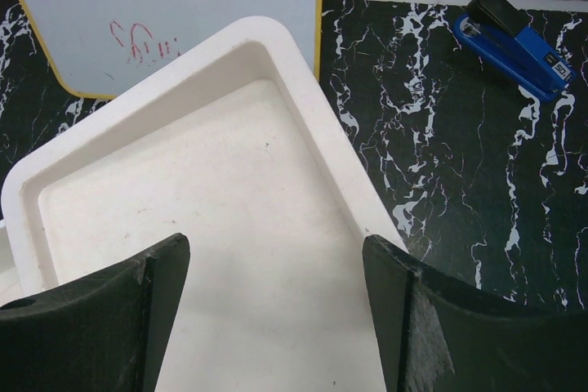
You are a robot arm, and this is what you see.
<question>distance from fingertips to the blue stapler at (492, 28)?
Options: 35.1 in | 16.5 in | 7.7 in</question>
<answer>16.5 in</answer>
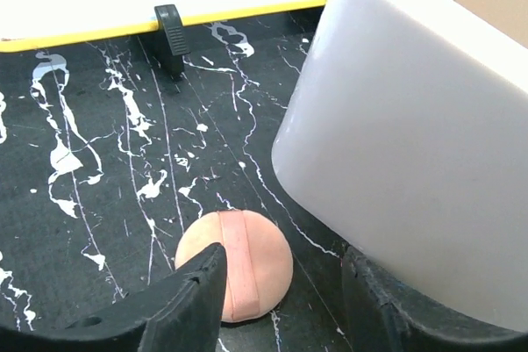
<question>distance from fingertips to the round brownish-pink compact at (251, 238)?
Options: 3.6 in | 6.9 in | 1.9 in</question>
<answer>1.9 in</answer>
